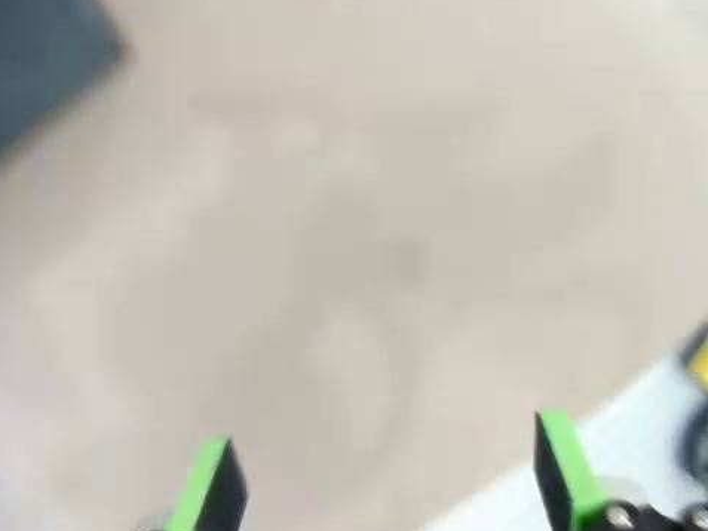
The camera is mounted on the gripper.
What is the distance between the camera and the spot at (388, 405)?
36.3 centimeters.

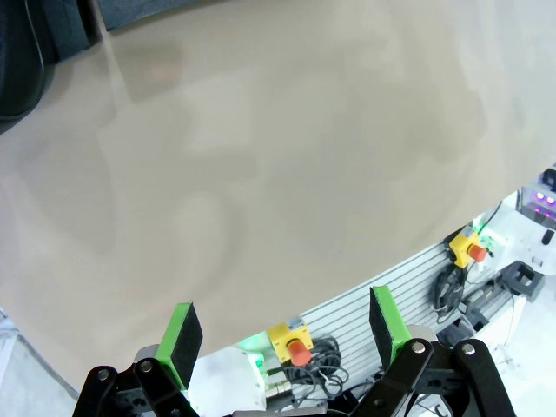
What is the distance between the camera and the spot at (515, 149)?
50.2 centimeters.

